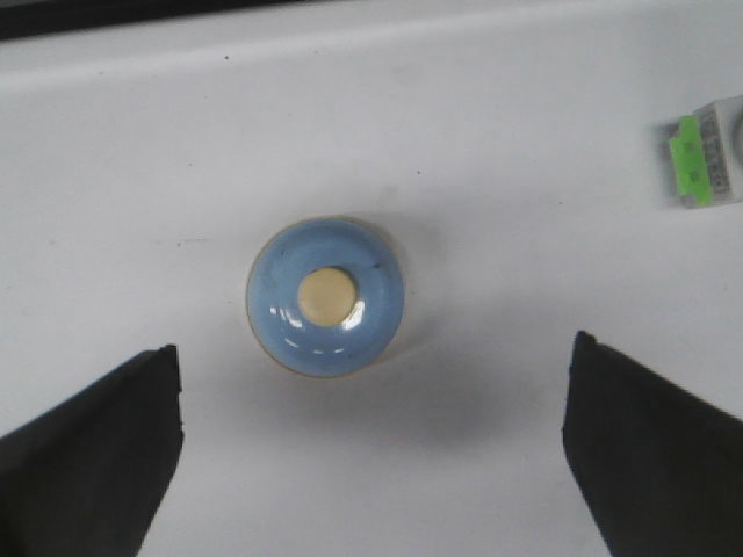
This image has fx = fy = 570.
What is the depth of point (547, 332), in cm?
24.8
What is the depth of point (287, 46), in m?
0.249
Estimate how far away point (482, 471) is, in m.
0.239
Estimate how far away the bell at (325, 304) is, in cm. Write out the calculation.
True size ≈ 5.9 cm
Edge pixels: (325, 217), (325, 377)
Size in the image = 377 - 217 = 160 px
Depth = focal length × true size / size in the image = 570 × 5.9 / 160 = 21.0 cm
